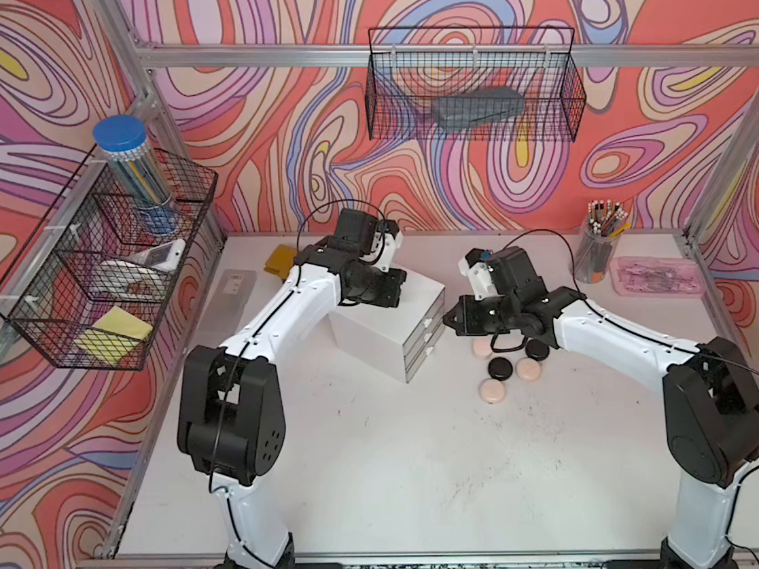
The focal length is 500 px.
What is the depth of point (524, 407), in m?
0.944
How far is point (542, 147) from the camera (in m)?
1.099
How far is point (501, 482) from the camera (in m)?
0.858
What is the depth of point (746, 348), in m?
1.073
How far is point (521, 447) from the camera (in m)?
0.891
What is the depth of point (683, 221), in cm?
125.4
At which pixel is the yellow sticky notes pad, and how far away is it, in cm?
(111, 338), 64.4 cm
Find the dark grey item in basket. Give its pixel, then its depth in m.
(499, 102), 0.895 m
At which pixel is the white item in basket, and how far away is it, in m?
(165, 256), 0.743 m
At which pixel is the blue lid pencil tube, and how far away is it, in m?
(125, 140), 0.710 m
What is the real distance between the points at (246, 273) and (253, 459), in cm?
69.4
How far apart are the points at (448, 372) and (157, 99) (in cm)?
76.8
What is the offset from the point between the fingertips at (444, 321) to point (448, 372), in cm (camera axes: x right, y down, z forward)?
1.0, 10.8, 7.1
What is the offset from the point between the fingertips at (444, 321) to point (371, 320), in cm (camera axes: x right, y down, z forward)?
-13.2, -0.3, -1.8
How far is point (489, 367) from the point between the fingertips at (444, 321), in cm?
15.1
